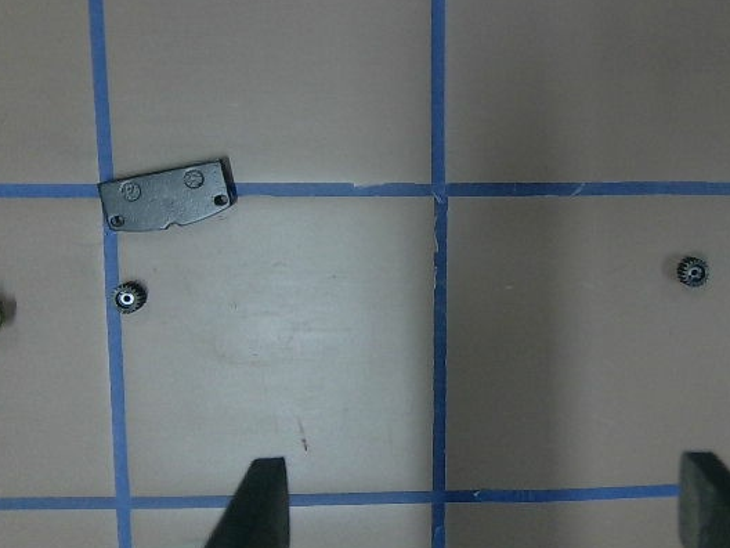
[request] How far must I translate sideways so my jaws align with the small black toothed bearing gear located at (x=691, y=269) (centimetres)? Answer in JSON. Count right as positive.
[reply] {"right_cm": 18}
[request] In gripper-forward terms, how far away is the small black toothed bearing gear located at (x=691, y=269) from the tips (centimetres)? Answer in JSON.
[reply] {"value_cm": 32}
